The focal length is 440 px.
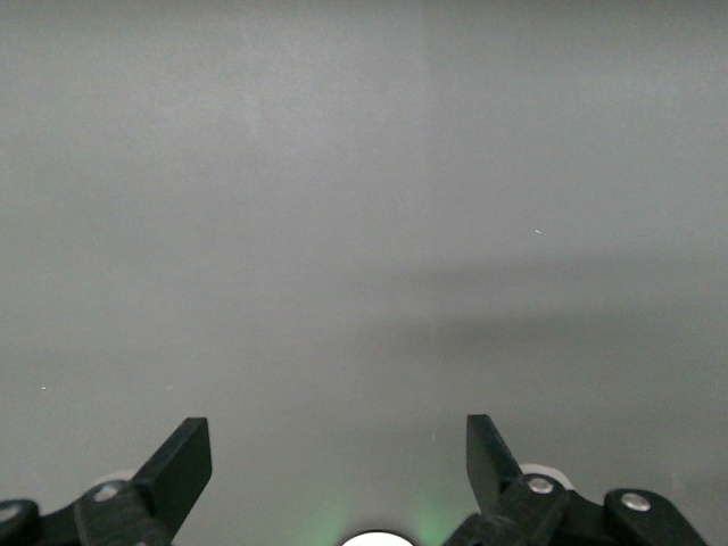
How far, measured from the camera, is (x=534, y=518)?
9.4 centimetres

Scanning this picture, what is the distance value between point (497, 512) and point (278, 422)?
0.586m

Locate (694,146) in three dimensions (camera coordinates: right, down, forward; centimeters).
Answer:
(39.4, -15.9, 52.7)

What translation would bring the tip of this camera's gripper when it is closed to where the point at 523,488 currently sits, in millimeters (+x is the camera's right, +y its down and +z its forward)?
(48, -11, -59)

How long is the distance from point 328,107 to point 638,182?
0.392 metres

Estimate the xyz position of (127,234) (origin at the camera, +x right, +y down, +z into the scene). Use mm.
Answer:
(-313, -56, 573)

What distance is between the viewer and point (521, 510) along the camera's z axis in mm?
97

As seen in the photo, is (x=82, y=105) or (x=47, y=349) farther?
(x=47, y=349)

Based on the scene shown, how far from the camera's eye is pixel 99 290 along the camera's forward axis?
594 mm

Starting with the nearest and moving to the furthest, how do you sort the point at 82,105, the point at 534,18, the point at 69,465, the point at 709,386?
the point at 534,18 < the point at 82,105 < the point at 709,386 < the point at 69,465

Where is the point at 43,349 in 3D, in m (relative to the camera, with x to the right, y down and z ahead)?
(-0.459, 0.102, 0.619)

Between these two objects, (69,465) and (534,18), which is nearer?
(534,18)

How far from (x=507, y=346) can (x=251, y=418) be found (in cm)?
37.7

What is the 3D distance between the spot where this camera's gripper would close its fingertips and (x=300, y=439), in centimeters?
51.8

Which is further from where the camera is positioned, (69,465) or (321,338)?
(69,465)

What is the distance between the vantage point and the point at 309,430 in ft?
2.100

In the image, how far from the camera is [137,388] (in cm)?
63.1

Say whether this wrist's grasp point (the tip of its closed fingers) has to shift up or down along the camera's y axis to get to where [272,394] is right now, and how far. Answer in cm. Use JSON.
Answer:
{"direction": "down", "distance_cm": 10.3}

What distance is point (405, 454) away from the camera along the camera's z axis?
2.119 feet

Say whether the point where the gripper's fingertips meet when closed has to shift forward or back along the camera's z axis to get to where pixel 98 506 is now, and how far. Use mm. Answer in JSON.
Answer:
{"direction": "back", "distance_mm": 64}

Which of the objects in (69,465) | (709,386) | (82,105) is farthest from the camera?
(69,465)

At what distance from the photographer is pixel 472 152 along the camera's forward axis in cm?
53.6

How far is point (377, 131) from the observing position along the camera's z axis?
53.2 cm

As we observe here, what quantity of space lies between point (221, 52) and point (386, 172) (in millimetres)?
239

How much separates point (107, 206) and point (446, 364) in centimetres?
49.4

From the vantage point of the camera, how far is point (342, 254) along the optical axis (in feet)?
1.877

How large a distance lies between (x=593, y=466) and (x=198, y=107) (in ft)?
2.402
